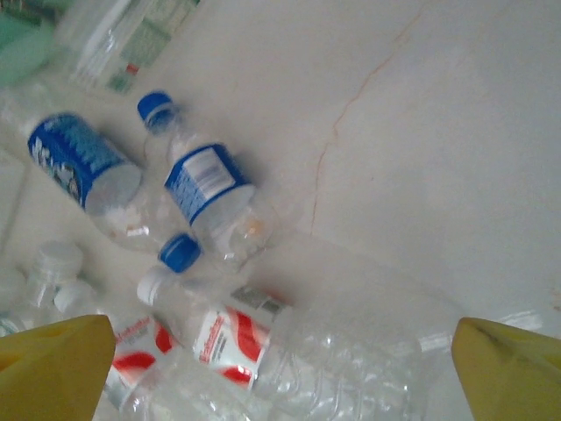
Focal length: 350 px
The distance between the lens and the surface at [409, 70] is 24.4 centimeters.
The distance between the lens and the surface at [205, 241] is 24.9 centimeters.
The distance between the lens and the surface at [27, 180] is 37.7 centimeters.
The distance between the lens and the surface at [63, 314] is 31.5 centimeters.
The distance between the lens and the surface at [519, 268] is 23.1 centimeters.
The distance between the lens and the surface at [141, 62] is 28.3 centimeters.
The distance between the lens and the surface at [245, 343] is 23.4 centimeters.
The segment joining the surface at [141, 62] and the surface at [245, 343] has a length of 23.7 centimeters.
